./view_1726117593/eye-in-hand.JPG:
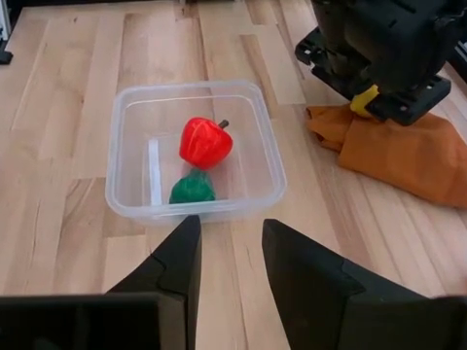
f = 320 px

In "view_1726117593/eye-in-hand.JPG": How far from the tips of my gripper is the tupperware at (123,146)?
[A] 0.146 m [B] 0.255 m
B
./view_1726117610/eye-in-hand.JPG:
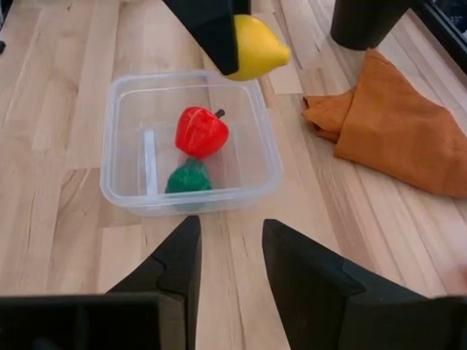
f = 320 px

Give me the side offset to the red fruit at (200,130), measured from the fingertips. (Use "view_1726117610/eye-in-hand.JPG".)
left: 0.009 m
